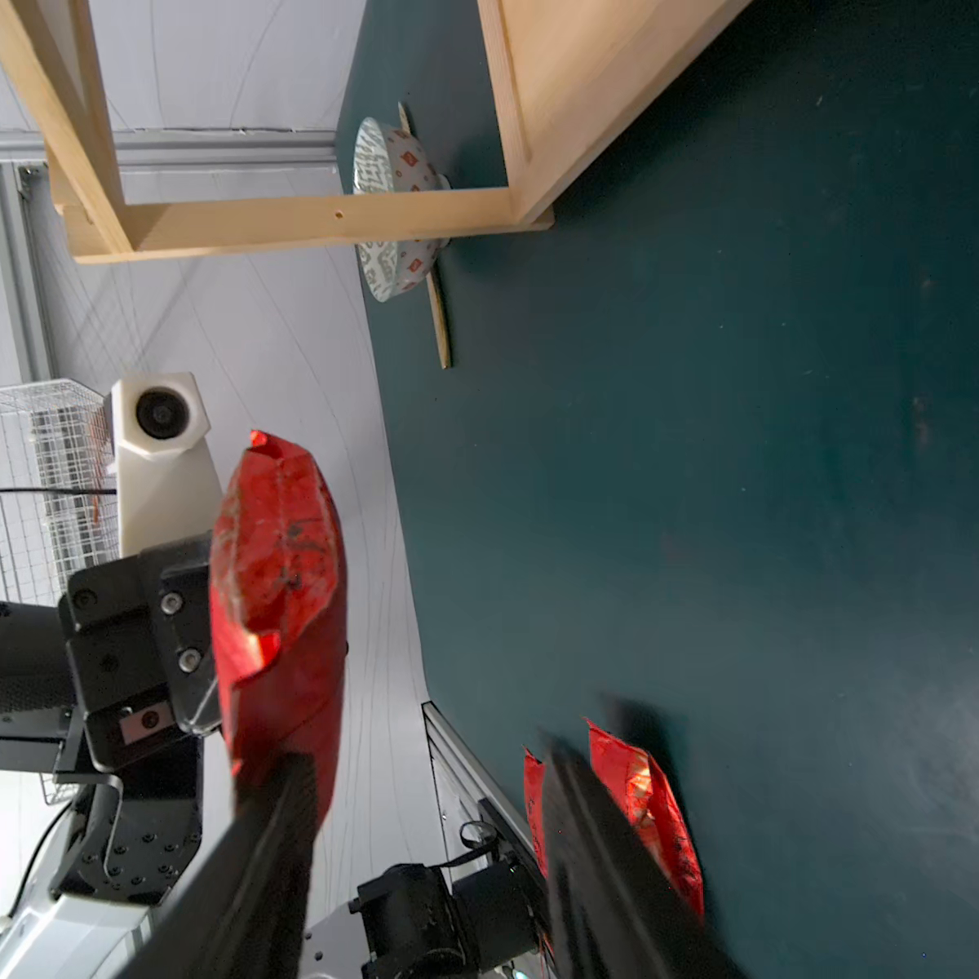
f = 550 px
Q1. Please determine whether the red bag @ (629, 773) exceeds 0.18 m in straight-line distance from the gripper's fingertips.
A1. yes

Q2. Look at the red bag @ (629, 773): is the patterned bowl @ (395, 168) to its left or its right in the photo?
A2. left

Q3. In image coordinates, must the patterned bowl @ (395, 168) move up or down to reach the red bag @ (629, 773)?
A3. down

